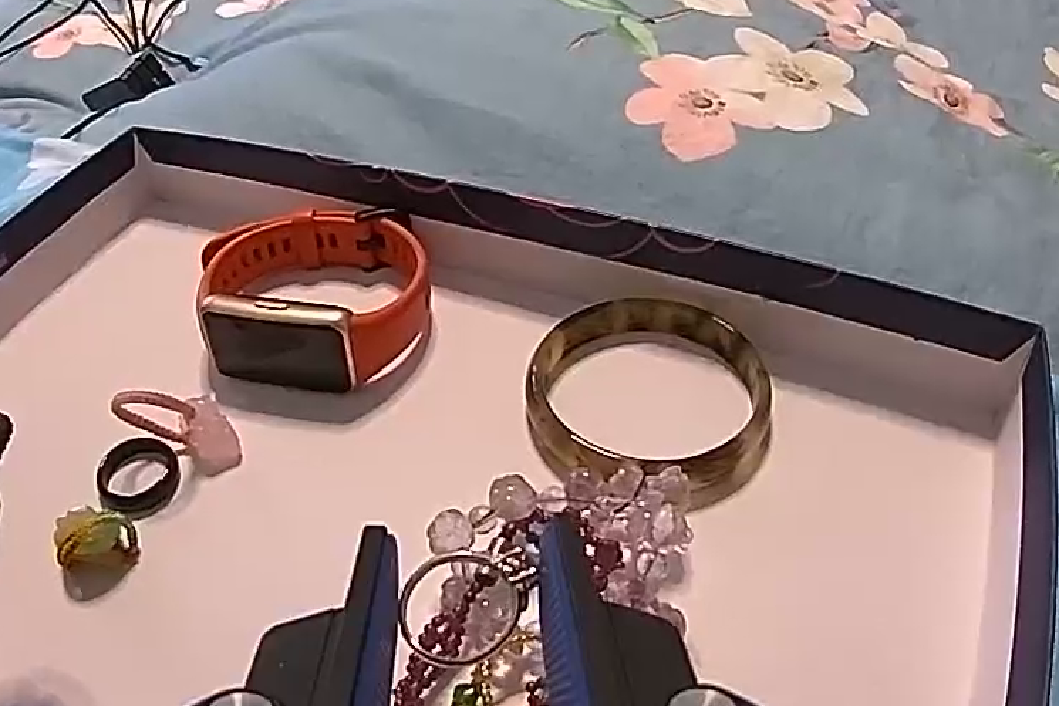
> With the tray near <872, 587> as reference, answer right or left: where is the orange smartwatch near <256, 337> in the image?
Left.
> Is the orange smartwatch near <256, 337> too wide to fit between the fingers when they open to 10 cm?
No.
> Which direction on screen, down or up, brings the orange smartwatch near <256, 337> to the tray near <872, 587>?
Down.
